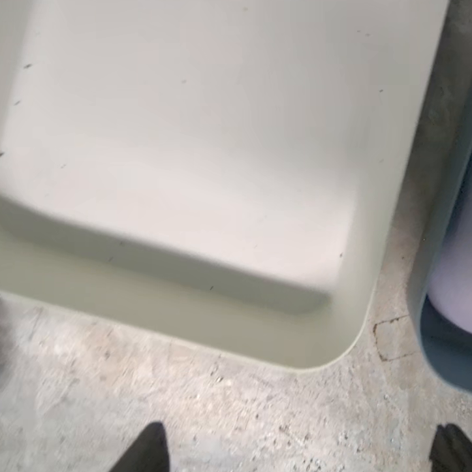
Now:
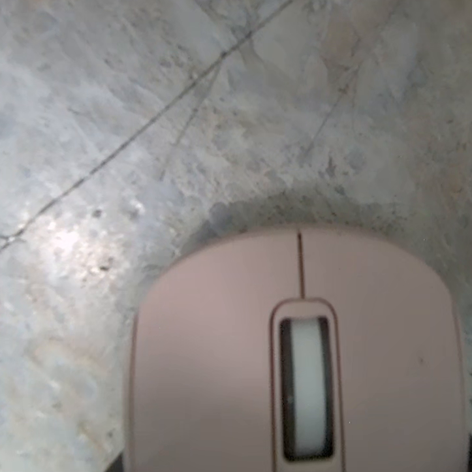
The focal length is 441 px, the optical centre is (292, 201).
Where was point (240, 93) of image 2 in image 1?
[2, 318]
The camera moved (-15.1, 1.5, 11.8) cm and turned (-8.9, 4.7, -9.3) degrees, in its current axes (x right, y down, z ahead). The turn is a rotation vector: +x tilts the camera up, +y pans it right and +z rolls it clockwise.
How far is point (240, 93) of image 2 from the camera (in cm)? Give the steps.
Same point in image 1: (2, 318)
Lens distortion: small, but non-square pixels can throw off triangulation
Estimated depth: about 8.6 cm
